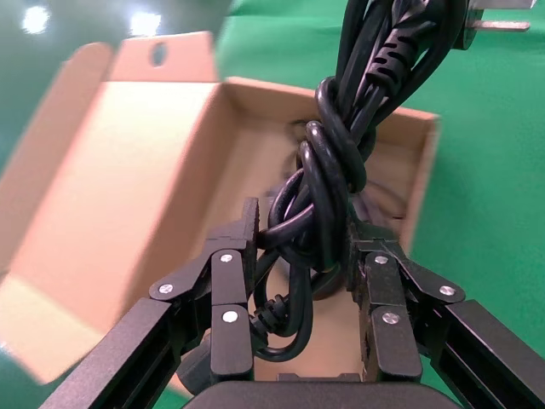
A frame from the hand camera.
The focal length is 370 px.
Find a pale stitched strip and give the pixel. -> I can't answer that: there isn't a pale stitched strip in the photo.
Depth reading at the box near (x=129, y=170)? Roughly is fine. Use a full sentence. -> The box near (x=129, y=170) sits 34cm from the camera.
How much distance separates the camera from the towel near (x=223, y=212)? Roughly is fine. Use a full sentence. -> I can't find the towel in this picture.
